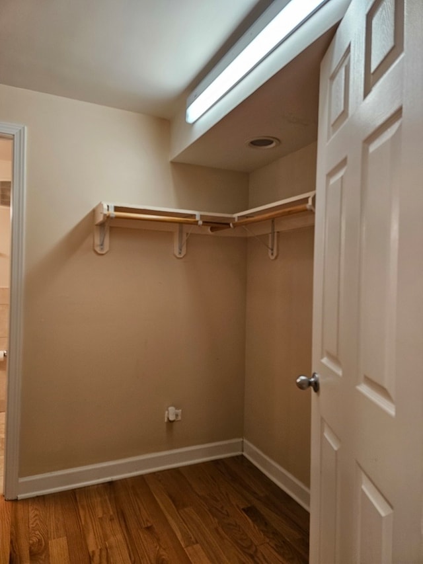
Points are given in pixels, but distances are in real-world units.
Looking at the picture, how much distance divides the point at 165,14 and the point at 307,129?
2.83ft

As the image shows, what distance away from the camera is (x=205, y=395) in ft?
8.80

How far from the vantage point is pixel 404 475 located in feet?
2.37

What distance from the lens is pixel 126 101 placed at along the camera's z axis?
2.26 metres

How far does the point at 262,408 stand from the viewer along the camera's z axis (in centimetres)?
259

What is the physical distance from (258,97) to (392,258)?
1117 mm

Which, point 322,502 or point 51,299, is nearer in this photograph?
point 322,502

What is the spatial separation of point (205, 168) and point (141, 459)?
1.98 m

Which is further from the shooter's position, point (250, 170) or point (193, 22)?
point (250, 170)

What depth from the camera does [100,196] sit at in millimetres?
2346

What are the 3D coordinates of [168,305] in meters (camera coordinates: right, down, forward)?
(-0.28, 0.15, 2.55)

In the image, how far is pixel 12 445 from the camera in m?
2.16

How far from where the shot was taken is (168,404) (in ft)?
8.42

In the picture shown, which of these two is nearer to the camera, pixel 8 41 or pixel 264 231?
pixel 8 41

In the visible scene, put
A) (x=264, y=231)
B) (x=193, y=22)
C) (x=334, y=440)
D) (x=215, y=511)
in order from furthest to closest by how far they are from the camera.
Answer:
(x=264, y=231), (x=215, y=511), (x=193, y=22), (x=334, y=440)

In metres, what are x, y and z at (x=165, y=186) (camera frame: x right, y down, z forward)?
(-0.30, -0.63, 2.54)

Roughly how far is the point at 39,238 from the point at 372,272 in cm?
190

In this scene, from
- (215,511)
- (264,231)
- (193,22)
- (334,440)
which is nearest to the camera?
(334,440)

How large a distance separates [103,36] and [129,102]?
0.63 m

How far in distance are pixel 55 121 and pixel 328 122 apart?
166cm

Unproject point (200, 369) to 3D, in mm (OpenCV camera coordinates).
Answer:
(-75, 603, 2662)

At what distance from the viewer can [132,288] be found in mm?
2443

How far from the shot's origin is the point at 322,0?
47.6 inches
